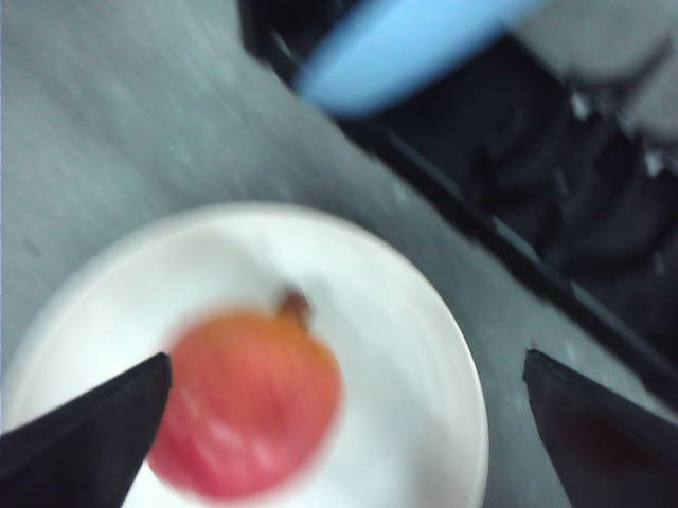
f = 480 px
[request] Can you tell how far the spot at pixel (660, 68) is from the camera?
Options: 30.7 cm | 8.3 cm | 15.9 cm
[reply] 30.7 cm
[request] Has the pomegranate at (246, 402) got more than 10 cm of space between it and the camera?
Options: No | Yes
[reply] Yes
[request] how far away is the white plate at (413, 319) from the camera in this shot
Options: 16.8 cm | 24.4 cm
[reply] 24.4 cm
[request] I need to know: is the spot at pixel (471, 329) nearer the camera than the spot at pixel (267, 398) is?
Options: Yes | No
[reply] No
